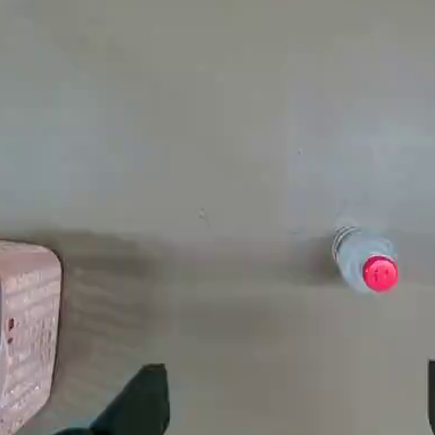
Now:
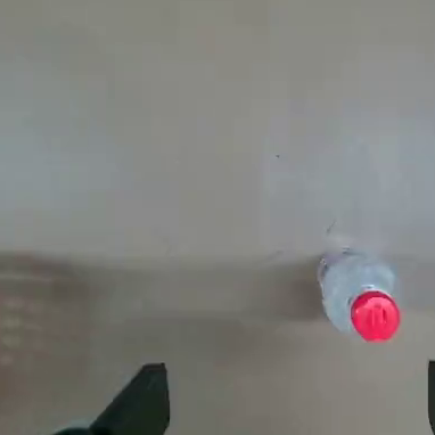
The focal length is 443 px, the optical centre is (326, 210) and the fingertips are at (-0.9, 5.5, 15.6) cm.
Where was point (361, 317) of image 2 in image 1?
[369, 275]
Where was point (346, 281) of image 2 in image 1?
[357, 249]
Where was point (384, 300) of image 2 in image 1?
[387, 262]
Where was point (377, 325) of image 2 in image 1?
[382, 280]
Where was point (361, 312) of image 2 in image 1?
[369, 271]
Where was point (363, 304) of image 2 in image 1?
[371, 265]
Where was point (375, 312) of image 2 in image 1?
[380, 271]
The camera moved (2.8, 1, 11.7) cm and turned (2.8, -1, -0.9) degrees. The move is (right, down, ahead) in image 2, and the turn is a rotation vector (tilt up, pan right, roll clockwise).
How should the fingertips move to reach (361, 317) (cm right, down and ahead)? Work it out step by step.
Match in image 1: (369, 275)
Lens distortion: small
Without the rotation = (369, 275) rotated by (-2.8, 1, 0.9) degrees = (376, 298)
Parallax in y = 298 - 317 = -19 px
Pixels from centre = 298 - 210 = 88 px
Depth = (focal length · move down - pixels from centre · move ahead) / parallax = (443 · 1 - 88 · 11.7) / (-19) = (443 - 1029.6) / (-19) = -586.6 / (-19) = 30.9 cm
Right of the camera = (x - centre x) · depth / focal length = (361 - 326) · 30.9 / 443 = 2.4 cm
Down from the camera = (y - centre y) · depth / focal length = (317 - 210) · 30.9 / 443 = 7.5 cm
Offset = (right, down, depth) - fingertips = (2.4, 7.5, 30.9) - (-0.9, 5.5, 15.6) = (3.3, 2.0, 15.3) cm
Is that point where the fingertips would close? no
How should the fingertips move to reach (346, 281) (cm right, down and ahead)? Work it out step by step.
Match in image 1: (357, 249)
Lens distortion: small, but the parallax is too slight for a reliable depth
Depth by eye ≈ 38.1 cm
Right of the camera = (x - centre x) · depth / focal length = (346 - 326) · 38.1 / 443 = 1.7 cm
Down from the camera = (y - centre y) · depth / focal length = (281 - 210) · 38.1 / 443 = 6.1 cm
Offset = (right, down, depth) - fingertips = (1.7, 6.1, 38.1) - (-0.9, 5.5, 15.6) = (2.6, 0.6, 22.5) cm
Is that point where the fingertips would close? no
